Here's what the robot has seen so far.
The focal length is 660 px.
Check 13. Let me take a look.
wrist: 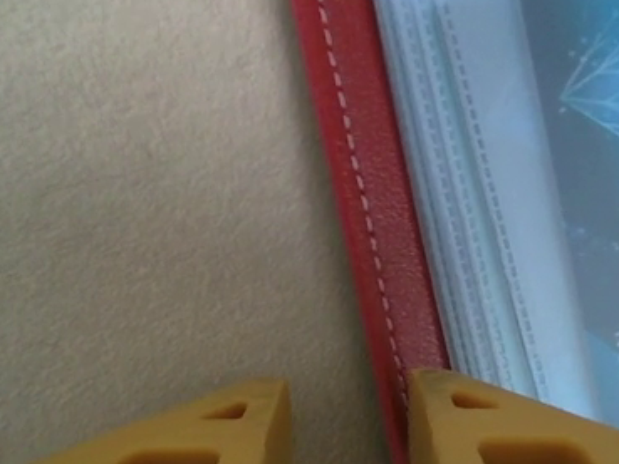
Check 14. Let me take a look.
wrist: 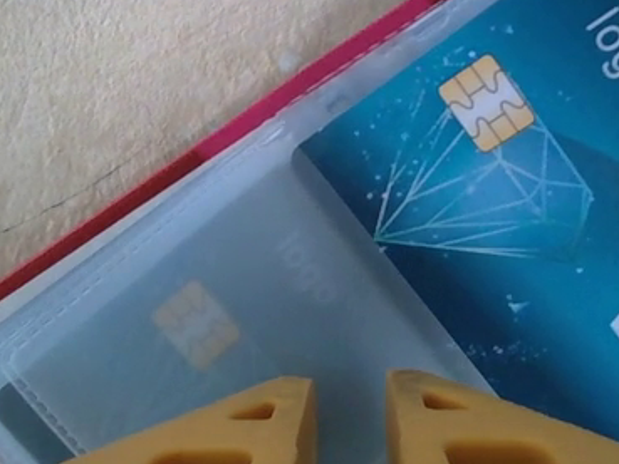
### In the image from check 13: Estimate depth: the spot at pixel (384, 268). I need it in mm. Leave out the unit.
97

